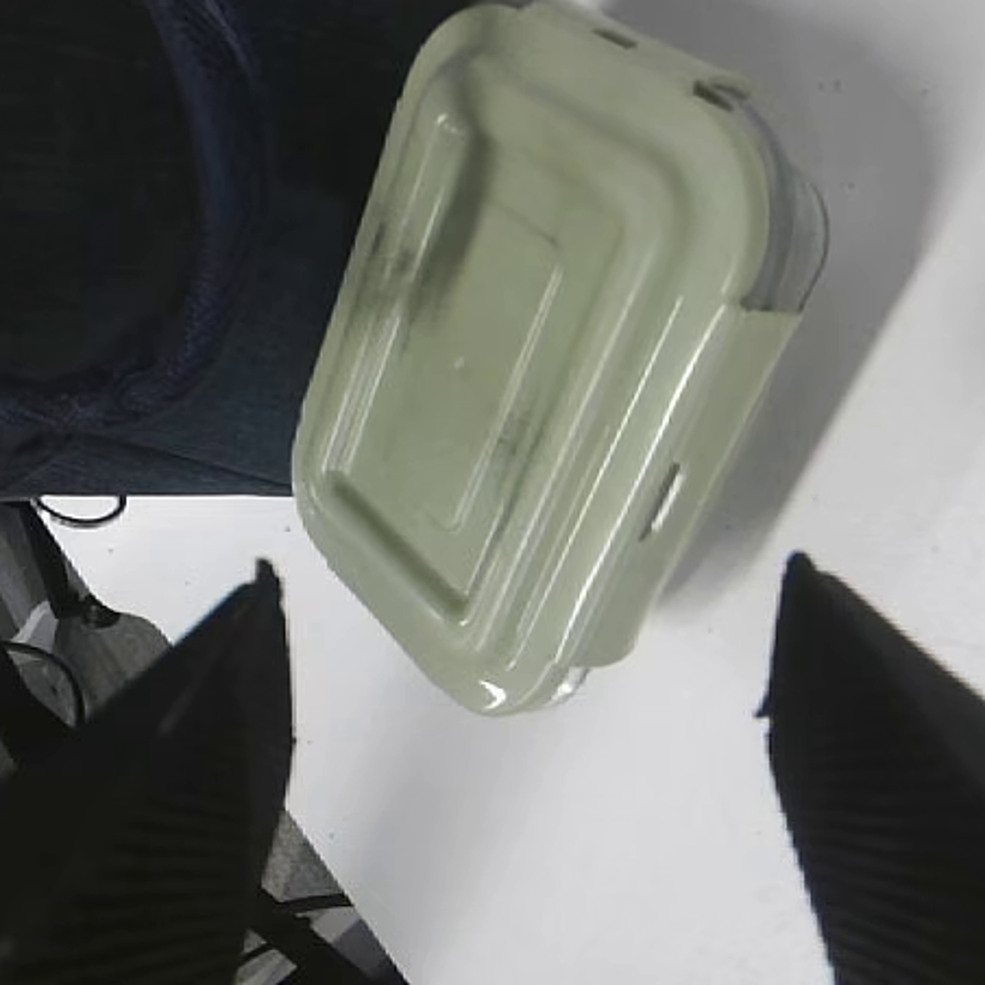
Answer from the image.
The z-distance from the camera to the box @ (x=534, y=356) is 218 mm.
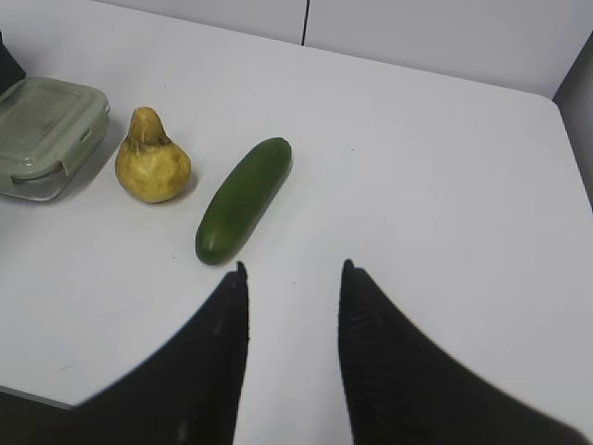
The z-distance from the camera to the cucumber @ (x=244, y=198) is 430 mm.
